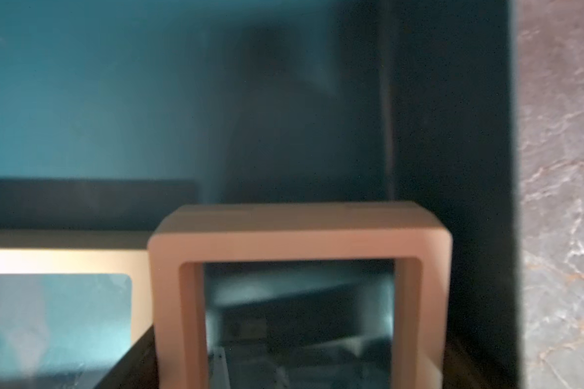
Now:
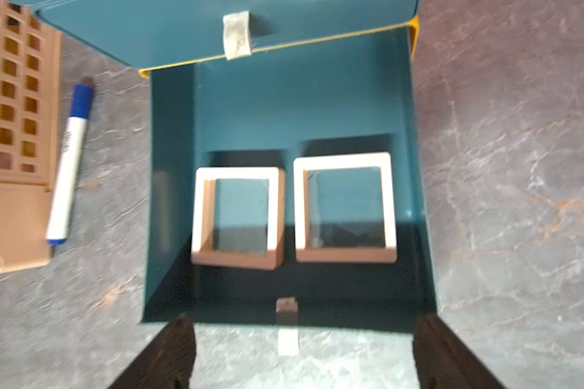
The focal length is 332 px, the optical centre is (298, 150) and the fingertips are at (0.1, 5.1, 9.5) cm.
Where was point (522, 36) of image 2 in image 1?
out of view
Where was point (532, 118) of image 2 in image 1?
[580, 144]
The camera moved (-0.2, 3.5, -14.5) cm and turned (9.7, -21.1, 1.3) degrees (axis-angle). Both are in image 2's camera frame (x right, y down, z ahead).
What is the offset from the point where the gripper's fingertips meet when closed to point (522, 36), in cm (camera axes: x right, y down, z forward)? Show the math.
Match in image 1: out of view, so can't triangulate
Depth by eye ≈ 24.2 cm
Right of the camera ≈ 16.4 cm
Down from the camera ≈ -7.7 cm
From the fingertips = (right, down, depth) - fingertips = (16.4, -7.7, 24.2) - (0.1, 5.1, 9.5) = (16.3, -12.8, 14.7) cm
Is that point where the fingertips would close? no
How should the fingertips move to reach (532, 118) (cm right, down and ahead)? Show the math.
Match in image 1: (580, 144)
Lens distortion: small
Corrected for the turn = (580, 144) rotated by (-9.7, 21.1, -1.3) degrees = (916, 202)
Parallax in x = 916 - 532 = 384 px
Pixels from centre = 916 - 298 = 618 px
Depth = (focal length × move right - pixels from centre × move ahead) / parallax = (332 × (-0.2) - 618 × (-14.5)) / 384 = (-66.4 - (-8961)) / 384 = 8894.6 / 384 = 23.2 cm
Right of the camera ≈ 16.5 cm
Down from the camera ≈ -2.1 cm
From the fingertips = (right, down, depth) - fingertips = (16.5, -2.1, 23.2) - (0.1, 5.1, 9.5) = (16.4, -7.2, 13.7) cm
Is that point where the fingertips would close? no
